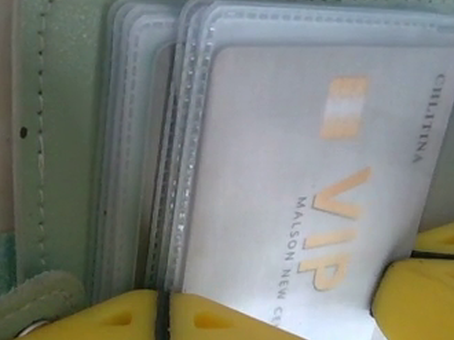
**Question:** Which way should I slide the picture under the crop box to centre the white credit card at pixel 319,186, left or right?
**Answer:** left

**Question:** Which way should a virtual pan shift the view, right or left, so that the white credit card at pixel 319,186 drifts toward the centre?
**Answer:** right

